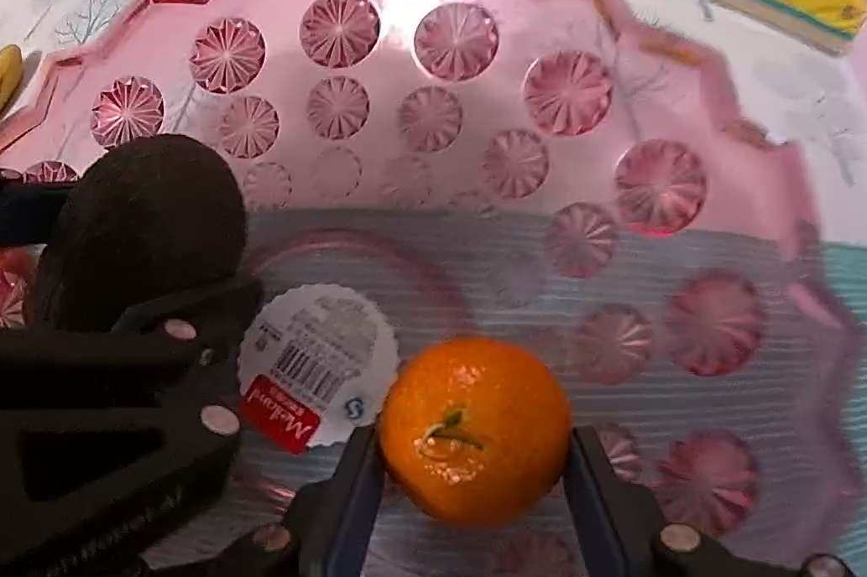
Operator: Which side of the white scalloped barcode sticker near 319,351, left or right, should a spoon go if it must sit between the white scalloped barcode sticker near 319,351 and the tangerine near 472,427 in the picture?
Robot: Right
Operator: In a pixel editor, which arrow, right or left, would you hold to drag a marker placed on the tangerine near 472,427 over to the white scalloped barcode sticker near 319,351?
Robot: Left
